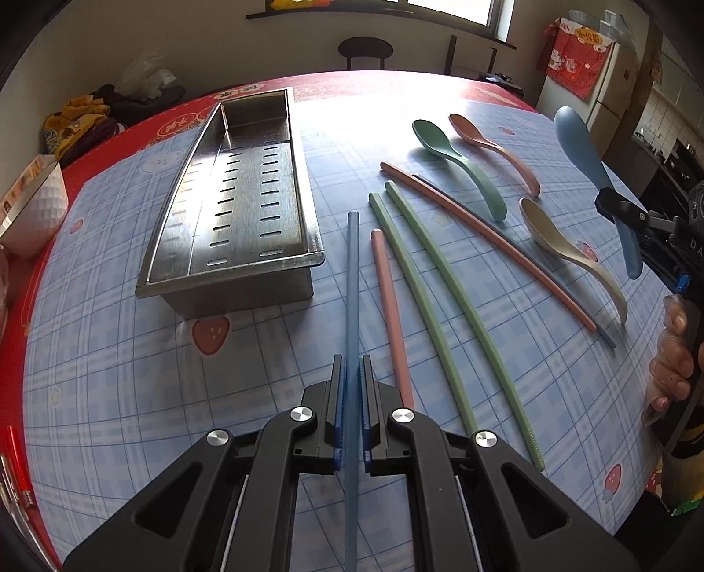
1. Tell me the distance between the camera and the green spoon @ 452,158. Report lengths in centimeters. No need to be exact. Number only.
21
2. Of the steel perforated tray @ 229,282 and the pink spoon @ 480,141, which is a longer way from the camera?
pink spoon
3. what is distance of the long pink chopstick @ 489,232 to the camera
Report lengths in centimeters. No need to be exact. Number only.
18
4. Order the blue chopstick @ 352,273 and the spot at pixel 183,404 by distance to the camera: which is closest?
spot at pixel 183,404
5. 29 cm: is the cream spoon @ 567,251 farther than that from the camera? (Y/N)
N
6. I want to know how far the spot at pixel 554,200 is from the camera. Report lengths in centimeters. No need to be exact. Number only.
22
